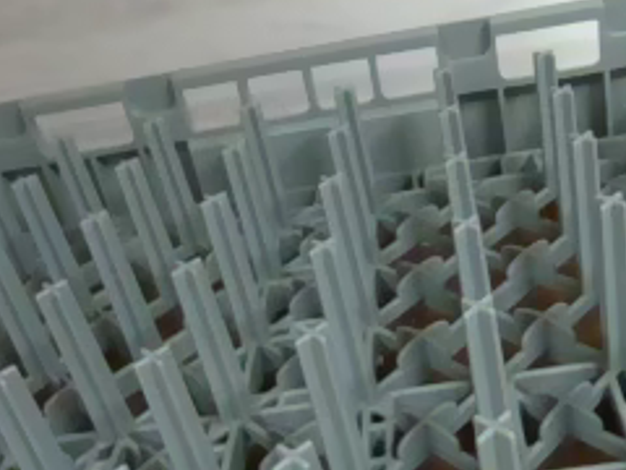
depth of pixel [236, 116] Answer: Approximately 53 centimeters
Tell me how far into the scene pixel [611, 66] sits, measured from the camera. Answer: Approximately 48 centimeters
How far away does pixel [569, 390] sit from the point where this was shot? Answer: Approximately 33 centimeters
Checking: how far is pixel [567, 97] from pixel [66, 105]? Answer: Approximately 30 centimeters
Pick the farther one: pixel [567, 97] or pixel [82, 100]. Answer: Pixel [82, 100]
What's the camera depth reading for pixel [246, 249]? Answer: Approximately 44 centimeters
